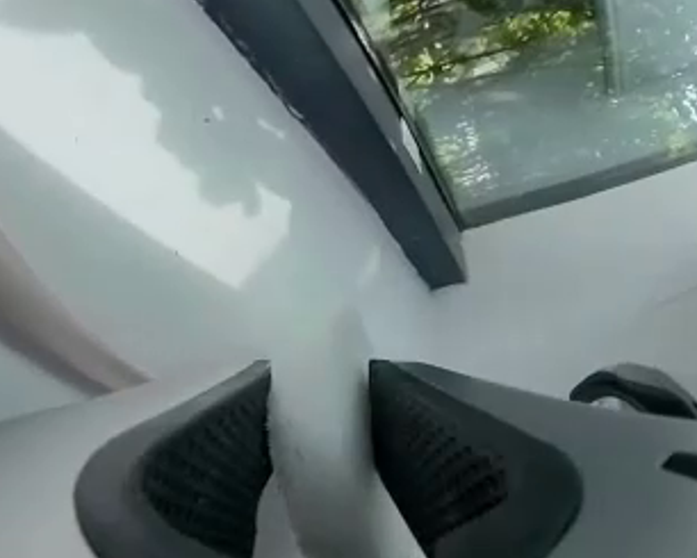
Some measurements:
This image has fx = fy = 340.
Can you tell if the surface at [26, 340] is closer to the camera than the surface at [638, 292]? Reply YES or NO. -> YES
How far away from the viewer does the surface at [609, 279] sit? -> Estimated at 13.4 inches.
From the viewpoint of this shot, is the surface at [108, 313] under 2 inches away? Reply YES or NO. -> NO
Could you estimate how far the surface at [579, 244] is from the camera? -> Depth: 14.5 inches.
